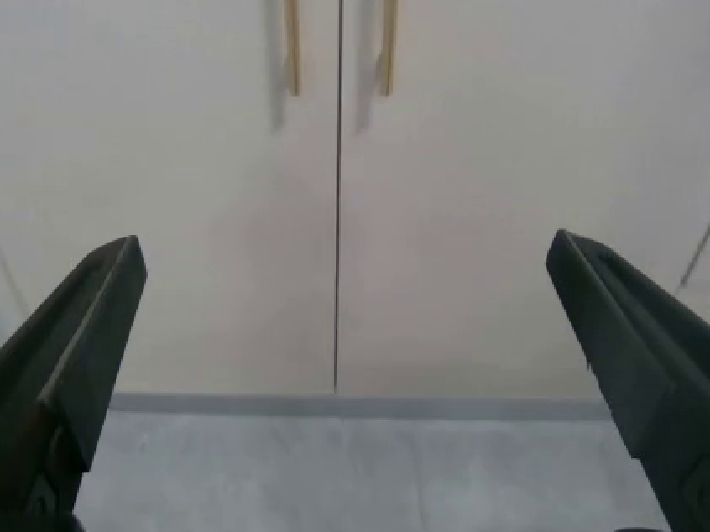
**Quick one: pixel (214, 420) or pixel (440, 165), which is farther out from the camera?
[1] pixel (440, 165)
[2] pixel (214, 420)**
2

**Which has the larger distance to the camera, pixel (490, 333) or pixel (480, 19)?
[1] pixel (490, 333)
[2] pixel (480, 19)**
1

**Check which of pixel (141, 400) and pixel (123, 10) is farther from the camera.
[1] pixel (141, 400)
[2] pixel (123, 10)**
1

